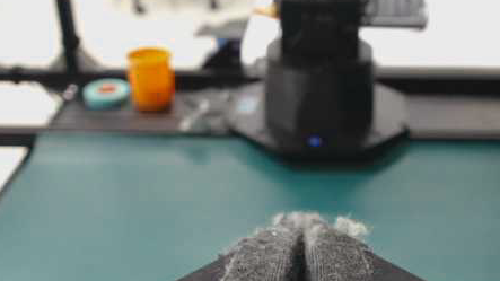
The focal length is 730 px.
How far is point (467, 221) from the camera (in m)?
0.73
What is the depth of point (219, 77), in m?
1.04
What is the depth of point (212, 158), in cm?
84.3
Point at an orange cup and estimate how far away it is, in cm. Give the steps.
Position in the image: (150, 70)
Edge pixels: (129, 81), (174, 78)
Span in pixels = sqrt((174 - 129)**2 + (81 - 78)**2) = 45 px
Real span ~ 5.8 cm
Distance from the camera = focal length * real span / span in pixels = 730 * 5.8 / 45 = 94.1 cm
